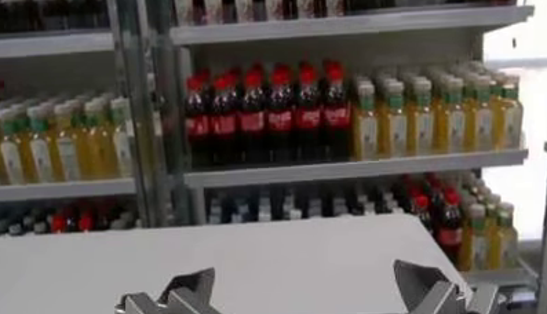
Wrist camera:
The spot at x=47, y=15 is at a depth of 1172mm.
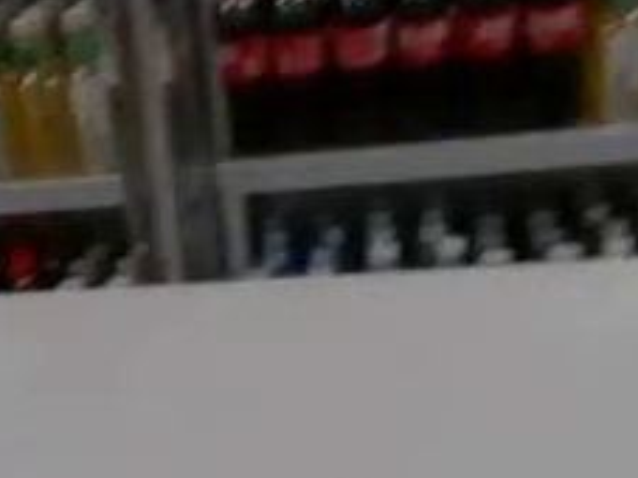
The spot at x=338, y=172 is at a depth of 1133mm.
